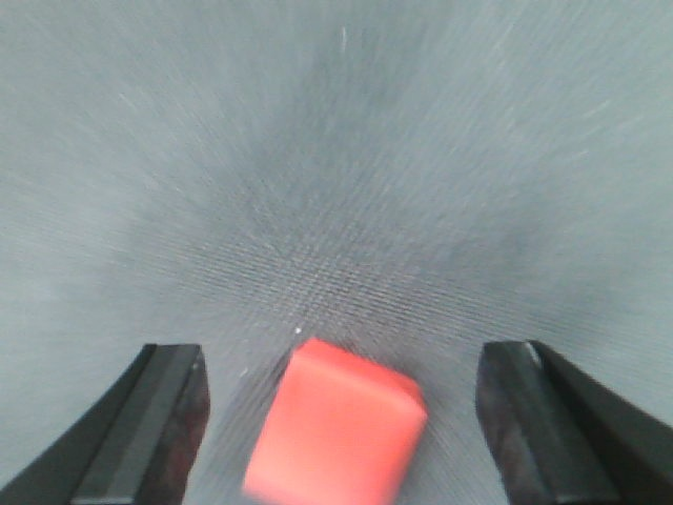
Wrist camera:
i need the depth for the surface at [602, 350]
About 16.6 centimeters.
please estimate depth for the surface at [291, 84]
About 17.8 centimeters.
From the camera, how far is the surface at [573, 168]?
About 17.2 centimeters.
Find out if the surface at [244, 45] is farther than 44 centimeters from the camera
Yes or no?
No.
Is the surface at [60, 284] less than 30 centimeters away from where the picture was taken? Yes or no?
Yes.
